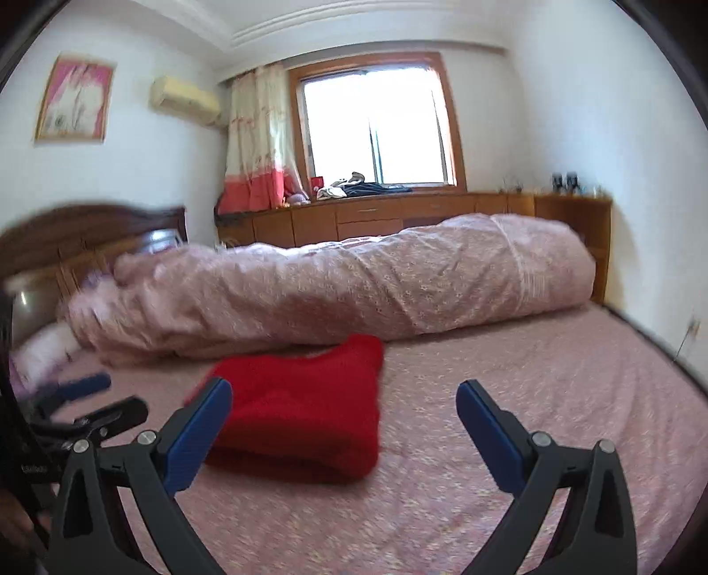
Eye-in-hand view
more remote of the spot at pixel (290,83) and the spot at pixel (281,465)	the spot at pixel (290,83)
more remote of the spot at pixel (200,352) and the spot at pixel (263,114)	the spot at pixel (263,114)
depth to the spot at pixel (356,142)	234cm
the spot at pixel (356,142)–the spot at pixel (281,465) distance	274cm
